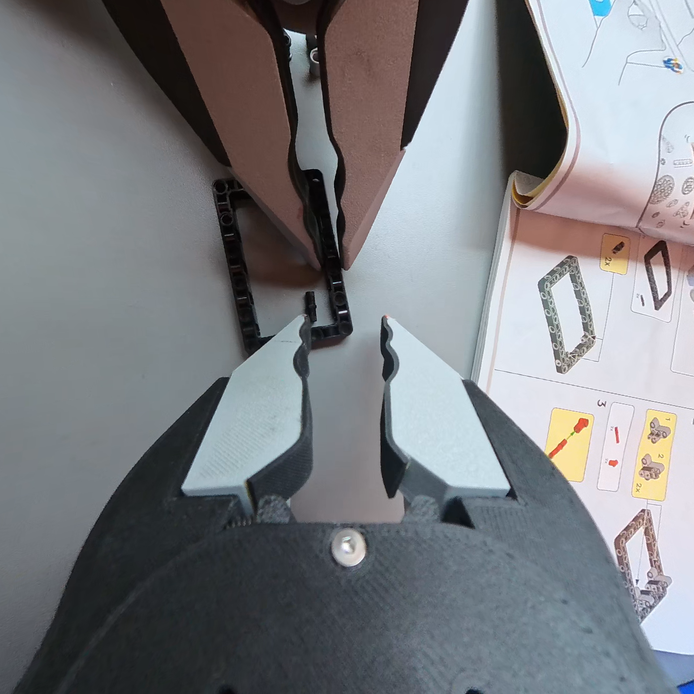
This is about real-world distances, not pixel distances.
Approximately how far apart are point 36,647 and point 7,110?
0.25 m

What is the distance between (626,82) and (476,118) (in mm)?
71

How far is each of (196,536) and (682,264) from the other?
0.30m

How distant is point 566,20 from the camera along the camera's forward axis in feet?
0.50

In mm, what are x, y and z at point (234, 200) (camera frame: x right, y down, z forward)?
(-59, -77, 152)

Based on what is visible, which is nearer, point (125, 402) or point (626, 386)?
point (125, 402)

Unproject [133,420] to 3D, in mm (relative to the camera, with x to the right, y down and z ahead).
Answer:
(-106, 36, 145)

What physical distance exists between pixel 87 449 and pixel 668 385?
338 millimetres

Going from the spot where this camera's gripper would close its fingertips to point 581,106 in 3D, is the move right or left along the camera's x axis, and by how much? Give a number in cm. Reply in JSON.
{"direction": "right", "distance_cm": 11.1}

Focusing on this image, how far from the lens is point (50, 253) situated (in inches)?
5.49

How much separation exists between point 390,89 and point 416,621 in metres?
0.13

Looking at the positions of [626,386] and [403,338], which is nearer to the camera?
[403,338]

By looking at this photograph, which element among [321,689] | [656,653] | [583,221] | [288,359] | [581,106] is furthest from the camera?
[656,653]

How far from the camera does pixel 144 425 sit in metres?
0.15

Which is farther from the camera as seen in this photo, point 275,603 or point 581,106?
point 581,106

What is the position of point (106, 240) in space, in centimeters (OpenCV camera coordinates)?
(-11.8, -5.2, 14.3)

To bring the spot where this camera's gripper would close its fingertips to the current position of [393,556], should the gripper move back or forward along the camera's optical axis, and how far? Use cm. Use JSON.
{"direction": "back", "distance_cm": 10.4}

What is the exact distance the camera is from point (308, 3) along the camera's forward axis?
0.323 feet

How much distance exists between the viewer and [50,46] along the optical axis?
139 millimetres

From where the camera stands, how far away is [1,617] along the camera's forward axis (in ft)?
0.44

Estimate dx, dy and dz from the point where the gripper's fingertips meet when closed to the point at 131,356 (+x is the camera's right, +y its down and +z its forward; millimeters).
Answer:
(-107, 19, -8)

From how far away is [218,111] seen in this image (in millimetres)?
90

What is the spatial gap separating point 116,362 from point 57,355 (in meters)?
0.03

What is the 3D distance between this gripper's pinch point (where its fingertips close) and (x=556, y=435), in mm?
146

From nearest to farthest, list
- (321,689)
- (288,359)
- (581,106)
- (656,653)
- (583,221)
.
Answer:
1. (321,689)
2. (288,359)
3. (581,106)
4. (583,221)
5. (656,653)

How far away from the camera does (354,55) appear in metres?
0.08

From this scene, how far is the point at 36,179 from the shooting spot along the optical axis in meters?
0.14
